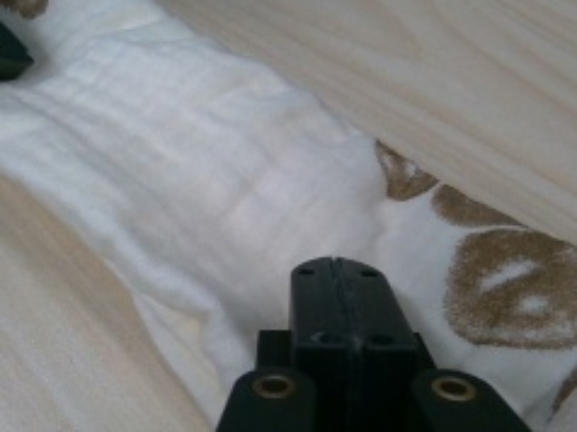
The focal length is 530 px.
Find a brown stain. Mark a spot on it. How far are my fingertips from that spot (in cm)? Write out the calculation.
Where the fingertips would meet: pixel (321, 302), depth ~ 11.2 cm
Brown stain: pixel (529, 302), depth ~ 8.7 cm
Forward = object depth - fingertip depth = 8.7 - 11.2 = -2.5 cm
Right of the fingertips ~ 3.3 cm
Down from the fingertips ~ -0.2 cm
Straight-line distance = sqrt(forward**2 + right**2 + down**2) = sqrt((-2.5)**2 + 3.3**2 + (-0.2)**2) = 4.1 cm
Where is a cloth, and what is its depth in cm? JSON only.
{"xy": [207, 175], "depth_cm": 11.3}
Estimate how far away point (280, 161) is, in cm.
11.2
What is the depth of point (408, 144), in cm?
13.7
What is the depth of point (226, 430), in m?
0.062
